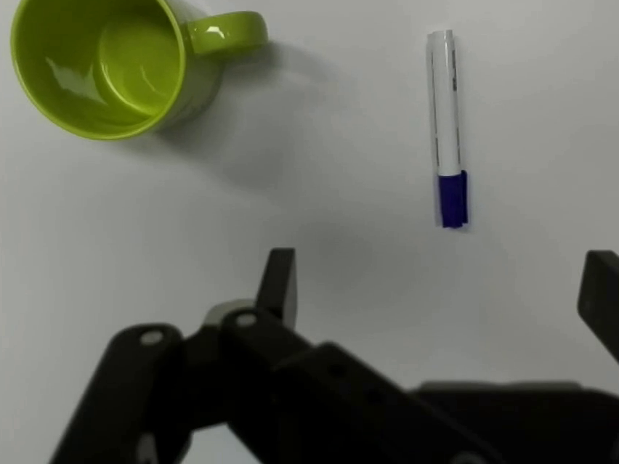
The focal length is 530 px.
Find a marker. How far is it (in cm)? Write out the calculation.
Pixel: (441, 41)
Edge pixels: (439, 31), (455, 227)
Apparent size = √((455 − 439)² + (227 − 31)²) = 197 px
Physical size ≈ 13.1 cm
Depth = focal length × physical size / apparent size = 530 × 13.1 / 197 = 35.2 cm
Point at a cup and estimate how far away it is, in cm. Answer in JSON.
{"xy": [121, 54], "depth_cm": 34.7}
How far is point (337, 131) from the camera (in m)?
0.362
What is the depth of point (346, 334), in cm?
39.5
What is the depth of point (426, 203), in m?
0.374
